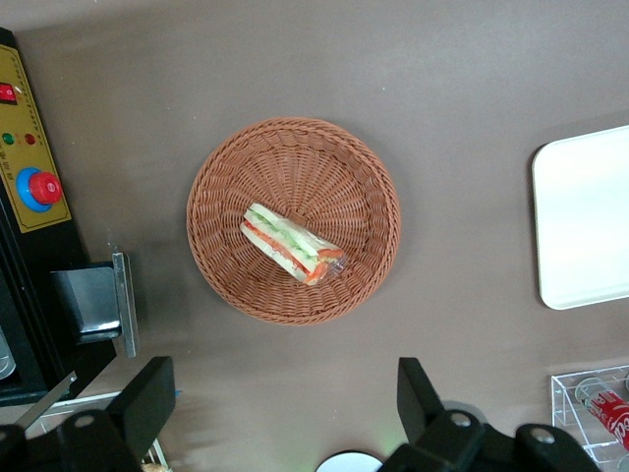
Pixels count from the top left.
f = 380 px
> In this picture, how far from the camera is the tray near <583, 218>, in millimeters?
It's 567 millimeters away.
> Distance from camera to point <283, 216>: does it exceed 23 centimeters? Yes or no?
yes
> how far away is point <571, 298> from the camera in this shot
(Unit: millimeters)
Its depth is about 602 millimeters.
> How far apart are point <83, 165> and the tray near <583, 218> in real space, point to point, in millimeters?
That's roughly 747 millimeters.
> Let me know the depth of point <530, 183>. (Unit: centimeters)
55.6 centimeters, roughly.
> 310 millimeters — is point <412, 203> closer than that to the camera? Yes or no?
no
